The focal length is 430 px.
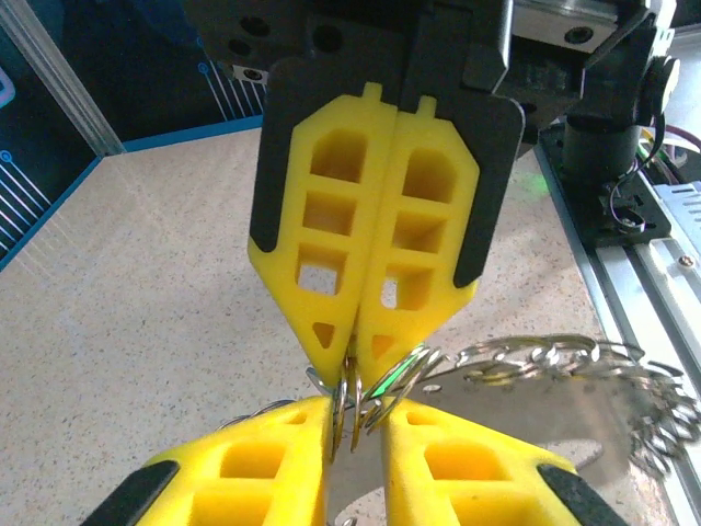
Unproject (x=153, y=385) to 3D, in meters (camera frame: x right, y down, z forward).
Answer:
(-0.175, 0.109, 0.377)

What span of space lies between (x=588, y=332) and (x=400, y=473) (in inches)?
11.99

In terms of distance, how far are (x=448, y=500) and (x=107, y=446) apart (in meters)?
0.374

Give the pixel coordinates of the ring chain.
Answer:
(548, 355)

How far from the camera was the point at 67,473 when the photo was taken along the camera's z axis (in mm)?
334

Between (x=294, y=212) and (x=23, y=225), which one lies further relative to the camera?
(x=23, y=225)

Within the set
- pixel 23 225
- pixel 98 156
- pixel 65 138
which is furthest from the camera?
pixel 98 156

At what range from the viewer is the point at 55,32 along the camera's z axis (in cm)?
68.8

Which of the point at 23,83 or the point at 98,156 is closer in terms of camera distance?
the point at 23,83

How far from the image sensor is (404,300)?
0.322ft

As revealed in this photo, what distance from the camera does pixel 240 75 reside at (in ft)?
0.443

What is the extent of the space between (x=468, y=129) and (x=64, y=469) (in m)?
0.407

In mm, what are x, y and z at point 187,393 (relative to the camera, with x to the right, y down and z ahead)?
(-139, 112, 362)

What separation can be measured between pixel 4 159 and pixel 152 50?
0.927 ft

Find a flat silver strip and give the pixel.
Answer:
[526, 421]

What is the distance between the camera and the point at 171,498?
0.056 meters

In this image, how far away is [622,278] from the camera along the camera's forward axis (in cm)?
33.9

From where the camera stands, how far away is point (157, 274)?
19.27 inches

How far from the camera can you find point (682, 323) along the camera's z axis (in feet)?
0.988
